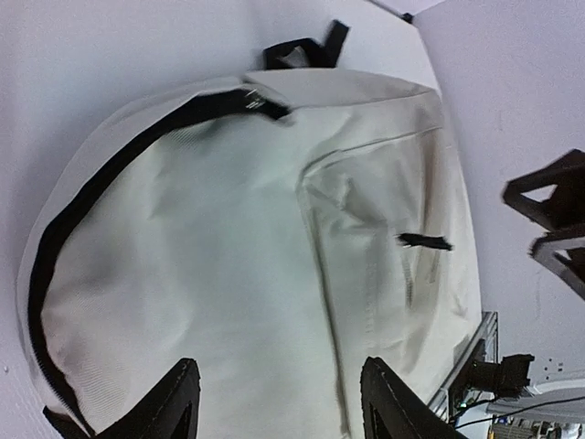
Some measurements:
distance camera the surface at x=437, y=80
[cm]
Depth: 61.8 centimetres.
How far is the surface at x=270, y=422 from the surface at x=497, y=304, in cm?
About 69.1 centimetres.
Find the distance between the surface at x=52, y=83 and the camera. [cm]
The surface at x=52, y=83 sits about 16.5 centimetres away.
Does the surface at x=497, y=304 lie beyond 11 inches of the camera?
Yes.
